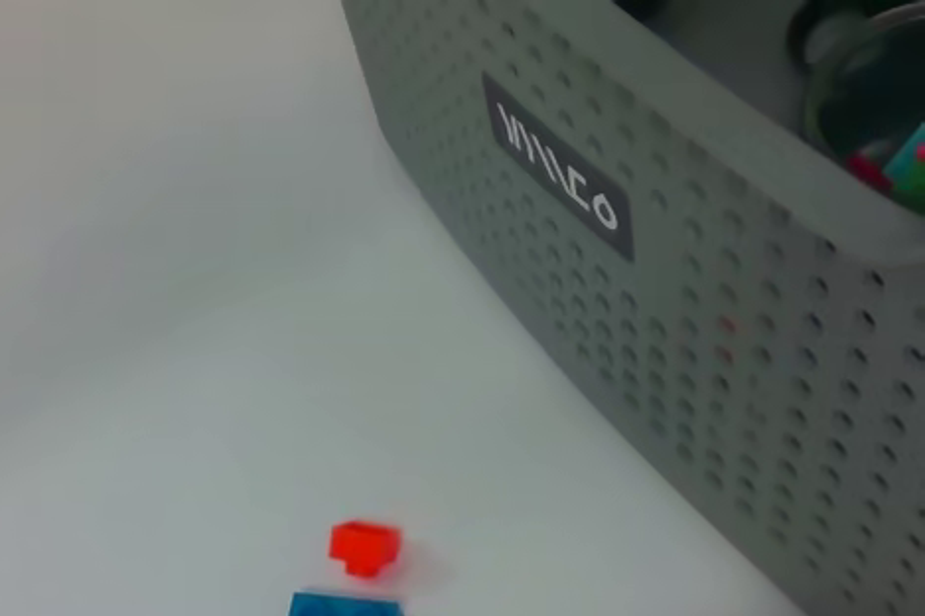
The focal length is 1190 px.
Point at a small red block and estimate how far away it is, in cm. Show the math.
Position in the image: (365, 547)
Edges: (330, 545), (396, 554)
Apparent span = √((396 - 330)² + (554 - 545)²) = 67 px
True span ≈ 1.9 cm
Distance from the camera = focal length × true span / apparent span = 1190 × 1.9 / 67 = 33.7 cm
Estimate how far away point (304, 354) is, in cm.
39.1
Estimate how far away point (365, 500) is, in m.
0.36
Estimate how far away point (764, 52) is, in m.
0.40
